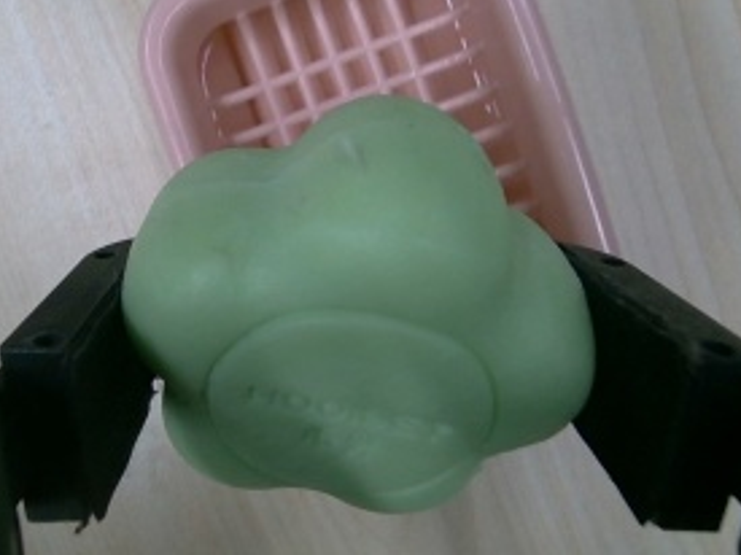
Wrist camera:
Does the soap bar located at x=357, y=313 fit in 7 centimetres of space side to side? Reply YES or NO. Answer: YES.
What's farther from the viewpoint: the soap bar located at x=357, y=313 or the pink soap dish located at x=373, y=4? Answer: The pink soap dish.
